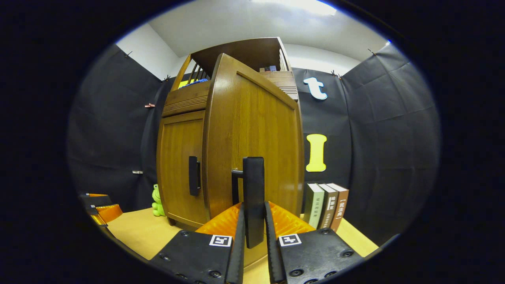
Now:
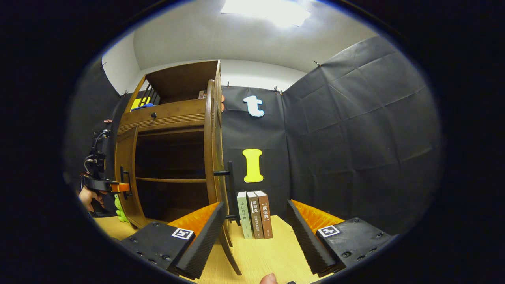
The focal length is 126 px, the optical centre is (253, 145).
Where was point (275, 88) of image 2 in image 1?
[332, 72]
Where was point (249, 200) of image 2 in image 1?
[328, 196]
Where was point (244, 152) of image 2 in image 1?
[309, 137]
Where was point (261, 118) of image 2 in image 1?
[324, 101]
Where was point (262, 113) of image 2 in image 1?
[325, 95]
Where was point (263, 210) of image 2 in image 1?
[339, 207]
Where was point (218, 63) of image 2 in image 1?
[279, 40]
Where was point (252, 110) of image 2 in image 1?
[315, 92]
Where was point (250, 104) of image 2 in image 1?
[311, 86]
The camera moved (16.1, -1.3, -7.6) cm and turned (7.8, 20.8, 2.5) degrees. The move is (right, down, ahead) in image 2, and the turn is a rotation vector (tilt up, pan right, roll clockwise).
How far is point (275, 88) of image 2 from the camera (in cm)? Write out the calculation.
Same point in image 1: (332, 72)
Lens distortion: too large to triangulate
Depth ≈ 145.2 cm
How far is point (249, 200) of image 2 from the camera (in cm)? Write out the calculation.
Same point in image 1: (328, 196)
Lens distortion: too large to triangulate
Depth ≈ 49.0 cm
